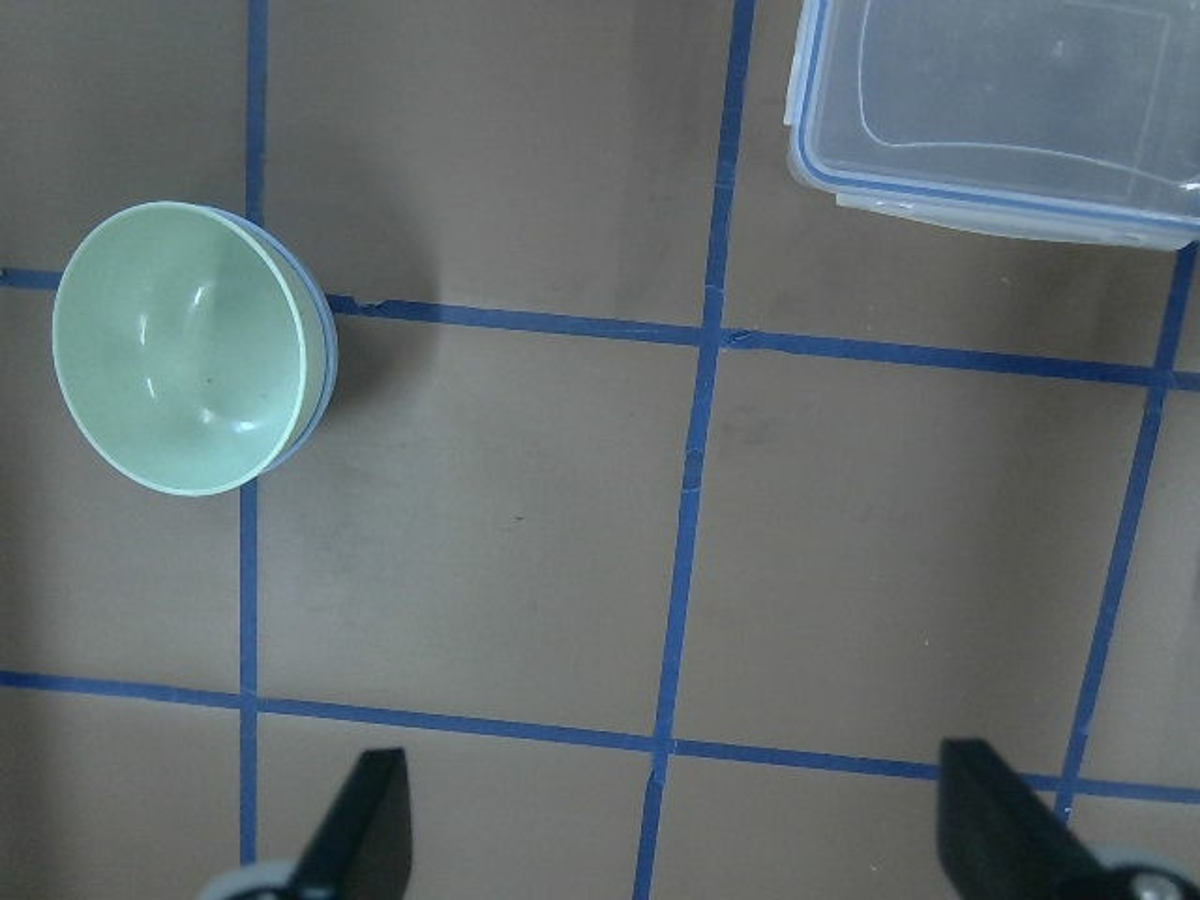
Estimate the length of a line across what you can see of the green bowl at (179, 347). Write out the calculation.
Physical span ≈ 14.0 cm
Edges: (90, 444), (286, 248)
Span in the image = √((286 − 90)² + (444 − 248)²) = 277 px
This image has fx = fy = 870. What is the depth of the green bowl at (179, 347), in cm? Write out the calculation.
Depth = focal length × physical span ÷ span in the image = 870 × 14.0 ÷ 277 = 44.0 cm
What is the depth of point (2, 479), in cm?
49.6
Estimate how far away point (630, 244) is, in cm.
45.5
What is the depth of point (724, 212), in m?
0.450
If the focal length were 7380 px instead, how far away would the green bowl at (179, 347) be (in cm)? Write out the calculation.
Depth = focal length × physical span ÷ span in the image = 7380 × 14.0 ÷ 277 = 373.0 cm
